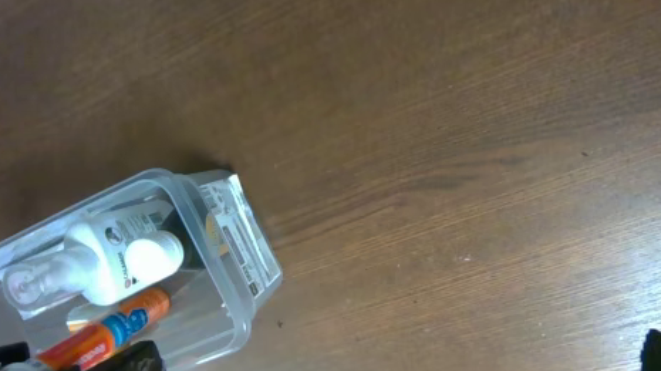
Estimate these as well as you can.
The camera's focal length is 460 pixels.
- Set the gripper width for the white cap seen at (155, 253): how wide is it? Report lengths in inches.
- 1.4 in or so.
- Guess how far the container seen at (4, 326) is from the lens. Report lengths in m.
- Roughly 0.467 m.
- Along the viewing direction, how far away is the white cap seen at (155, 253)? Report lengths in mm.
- Its depth is about 286 mm.
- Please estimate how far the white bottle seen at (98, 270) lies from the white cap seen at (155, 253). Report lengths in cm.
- I get 5.5 cm.
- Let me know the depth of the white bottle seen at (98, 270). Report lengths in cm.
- Roughly 30.6 cm from the viewpoint.
